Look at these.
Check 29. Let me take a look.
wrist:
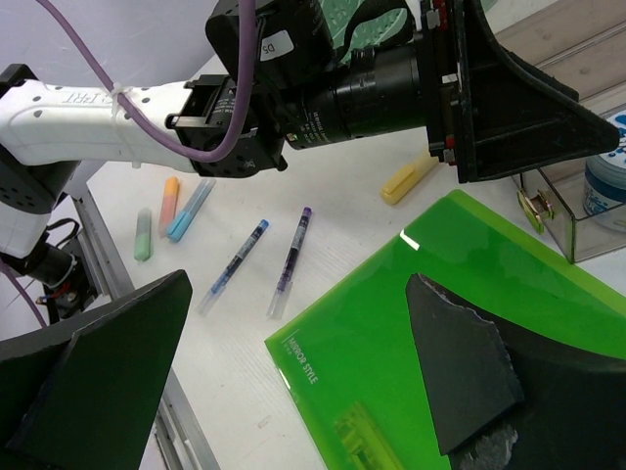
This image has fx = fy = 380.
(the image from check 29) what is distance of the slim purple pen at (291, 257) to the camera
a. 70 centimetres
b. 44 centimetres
b
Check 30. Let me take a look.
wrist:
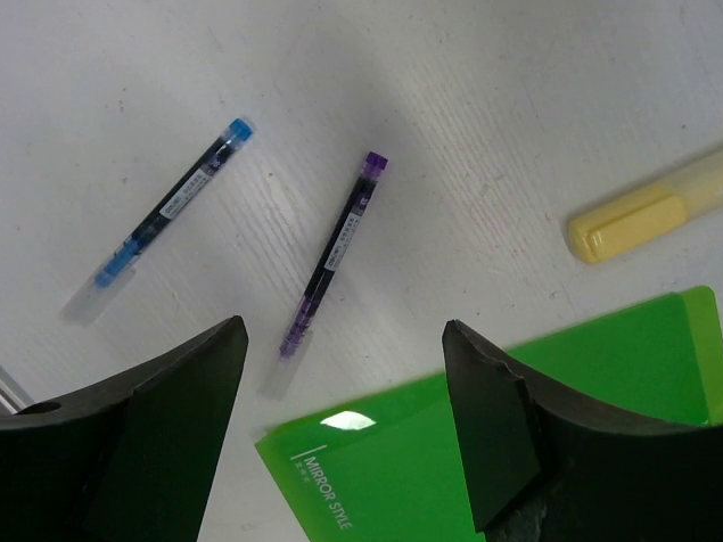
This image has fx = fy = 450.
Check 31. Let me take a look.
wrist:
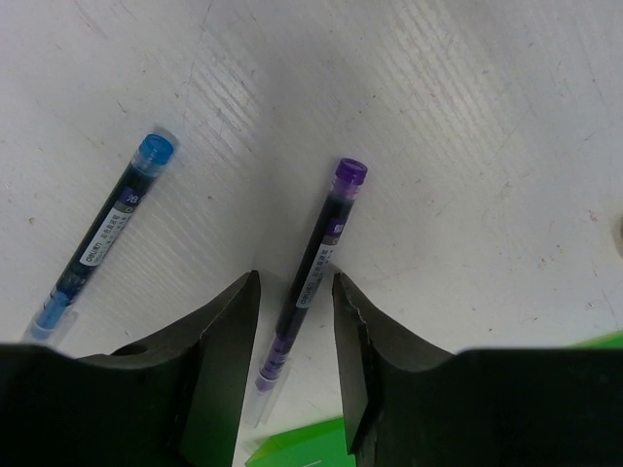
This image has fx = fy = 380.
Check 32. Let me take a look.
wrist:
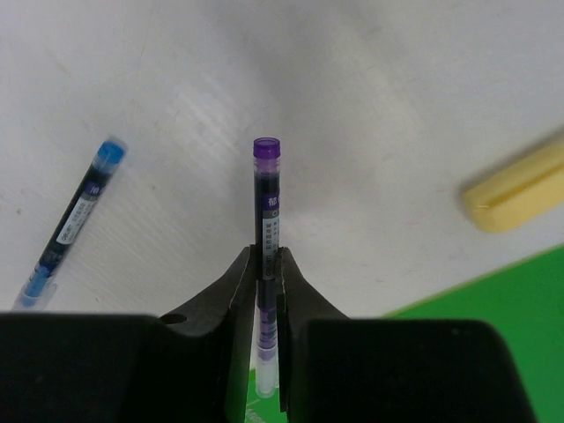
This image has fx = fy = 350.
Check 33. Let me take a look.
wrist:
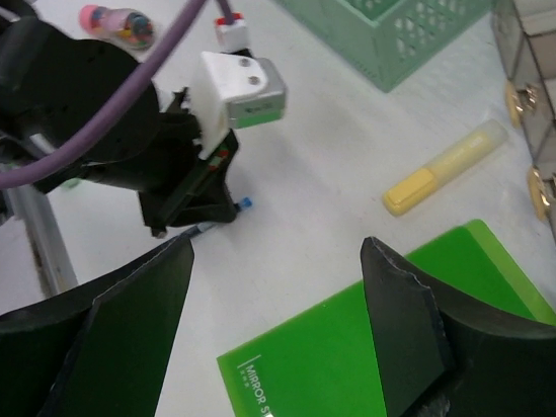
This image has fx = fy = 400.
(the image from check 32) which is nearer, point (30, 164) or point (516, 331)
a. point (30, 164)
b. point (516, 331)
a
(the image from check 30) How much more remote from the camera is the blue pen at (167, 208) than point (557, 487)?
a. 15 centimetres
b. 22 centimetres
a
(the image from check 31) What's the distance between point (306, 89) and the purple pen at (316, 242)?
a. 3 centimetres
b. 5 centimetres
b
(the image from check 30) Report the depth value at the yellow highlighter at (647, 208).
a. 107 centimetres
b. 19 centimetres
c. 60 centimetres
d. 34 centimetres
b
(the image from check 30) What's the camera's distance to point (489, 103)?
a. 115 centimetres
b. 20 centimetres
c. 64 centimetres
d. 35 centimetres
b
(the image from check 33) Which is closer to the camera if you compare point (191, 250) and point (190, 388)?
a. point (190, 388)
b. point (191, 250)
b
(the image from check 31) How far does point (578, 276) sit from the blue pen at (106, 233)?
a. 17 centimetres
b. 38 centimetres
a
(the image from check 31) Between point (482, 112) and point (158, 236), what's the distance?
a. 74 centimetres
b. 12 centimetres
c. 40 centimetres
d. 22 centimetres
b
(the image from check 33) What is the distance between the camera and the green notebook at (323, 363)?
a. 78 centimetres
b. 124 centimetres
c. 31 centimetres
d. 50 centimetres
c
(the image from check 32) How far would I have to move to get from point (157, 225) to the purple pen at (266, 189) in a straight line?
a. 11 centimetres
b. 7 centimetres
b
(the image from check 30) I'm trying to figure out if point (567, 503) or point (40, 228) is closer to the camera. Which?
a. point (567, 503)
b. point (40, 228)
a
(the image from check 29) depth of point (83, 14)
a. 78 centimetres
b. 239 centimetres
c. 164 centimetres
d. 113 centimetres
a
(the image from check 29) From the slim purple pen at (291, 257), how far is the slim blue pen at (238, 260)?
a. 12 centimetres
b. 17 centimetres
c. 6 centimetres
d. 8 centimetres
d
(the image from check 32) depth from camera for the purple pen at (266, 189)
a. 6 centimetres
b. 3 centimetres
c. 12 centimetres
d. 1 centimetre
c
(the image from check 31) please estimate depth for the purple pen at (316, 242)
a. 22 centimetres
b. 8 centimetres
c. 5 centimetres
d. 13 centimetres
d
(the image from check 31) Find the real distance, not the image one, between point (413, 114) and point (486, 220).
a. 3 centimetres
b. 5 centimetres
b
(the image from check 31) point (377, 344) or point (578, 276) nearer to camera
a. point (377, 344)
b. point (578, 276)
a
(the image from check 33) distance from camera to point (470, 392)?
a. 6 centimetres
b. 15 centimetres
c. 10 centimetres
a
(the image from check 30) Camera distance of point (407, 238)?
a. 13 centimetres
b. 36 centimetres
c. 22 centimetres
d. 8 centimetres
c
